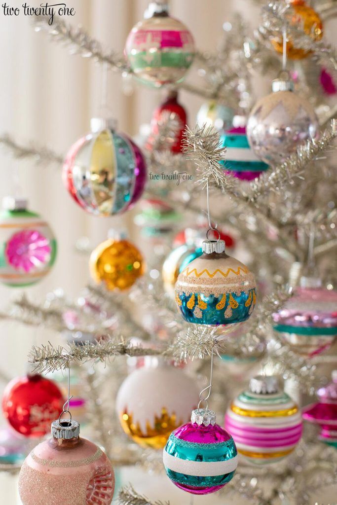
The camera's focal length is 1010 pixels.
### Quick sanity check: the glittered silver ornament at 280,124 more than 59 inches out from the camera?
No

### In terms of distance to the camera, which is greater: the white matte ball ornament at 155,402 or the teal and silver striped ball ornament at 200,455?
The white matte ball ornament

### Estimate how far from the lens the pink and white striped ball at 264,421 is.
About 78.1 centimetres

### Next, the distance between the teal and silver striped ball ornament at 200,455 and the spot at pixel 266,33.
About 34.1 centimetres

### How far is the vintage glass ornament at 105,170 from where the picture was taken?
About 79.6 centimetres

